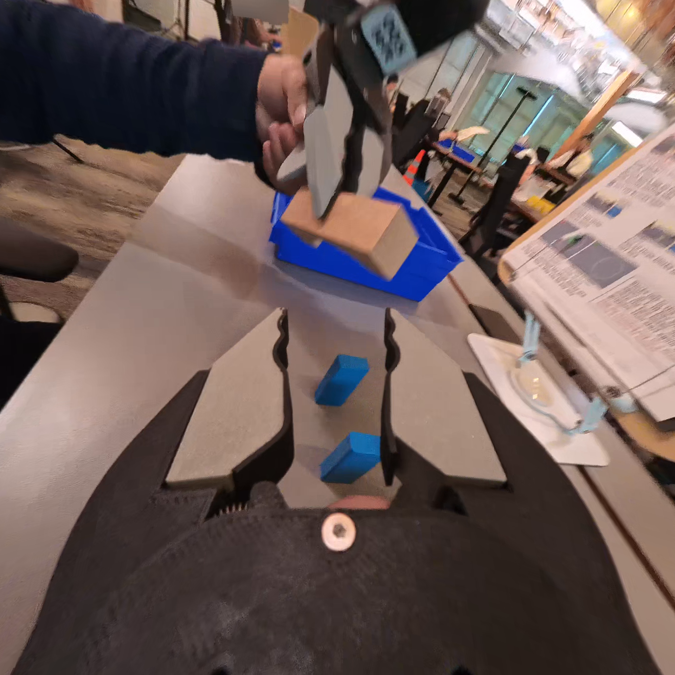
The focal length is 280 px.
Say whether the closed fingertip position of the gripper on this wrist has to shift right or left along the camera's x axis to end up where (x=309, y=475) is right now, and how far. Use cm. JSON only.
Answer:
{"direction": "left", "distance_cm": 2.2}

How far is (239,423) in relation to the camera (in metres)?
0.074

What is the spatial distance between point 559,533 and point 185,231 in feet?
1.485

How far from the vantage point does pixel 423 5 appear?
0.183m

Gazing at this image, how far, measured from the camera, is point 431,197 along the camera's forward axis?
4.531 meters

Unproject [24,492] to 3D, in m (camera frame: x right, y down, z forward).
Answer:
(-0.180, 0.088, 0.162)

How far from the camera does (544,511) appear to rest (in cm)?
5.6

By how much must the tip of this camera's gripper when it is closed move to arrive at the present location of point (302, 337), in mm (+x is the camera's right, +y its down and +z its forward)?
(-42, 15, 184)

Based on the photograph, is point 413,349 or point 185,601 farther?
point 413,349

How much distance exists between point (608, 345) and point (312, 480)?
33.5 cm

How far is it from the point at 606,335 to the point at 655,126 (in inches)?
309.80

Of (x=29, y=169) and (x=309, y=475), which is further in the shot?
(x=29, y=169)

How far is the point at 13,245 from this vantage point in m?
0.347

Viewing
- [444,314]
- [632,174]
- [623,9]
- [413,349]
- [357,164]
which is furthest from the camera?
[623,9]

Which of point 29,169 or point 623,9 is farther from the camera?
point 623,9

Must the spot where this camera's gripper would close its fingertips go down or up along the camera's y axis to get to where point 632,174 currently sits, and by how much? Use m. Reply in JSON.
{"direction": "up", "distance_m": 0.186}

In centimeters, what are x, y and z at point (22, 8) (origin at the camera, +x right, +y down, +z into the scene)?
(-26.0, -27.1, 23.4)

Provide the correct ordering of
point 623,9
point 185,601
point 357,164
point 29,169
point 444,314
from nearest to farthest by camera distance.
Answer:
point 185,601, point 357,164, point 444,314, point 29,169, point 623,9

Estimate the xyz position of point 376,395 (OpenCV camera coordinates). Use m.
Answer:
(0.044, 0.066, 0.322)

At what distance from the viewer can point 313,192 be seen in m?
0.172

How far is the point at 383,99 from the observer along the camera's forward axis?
0.234 m

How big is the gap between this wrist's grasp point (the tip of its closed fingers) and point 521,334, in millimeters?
604

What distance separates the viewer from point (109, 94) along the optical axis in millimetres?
255

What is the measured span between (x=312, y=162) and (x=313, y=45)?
73 mm

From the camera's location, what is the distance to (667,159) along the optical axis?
328 mm

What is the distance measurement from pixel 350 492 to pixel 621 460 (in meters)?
0.471

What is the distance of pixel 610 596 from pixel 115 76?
41.4 centimetres
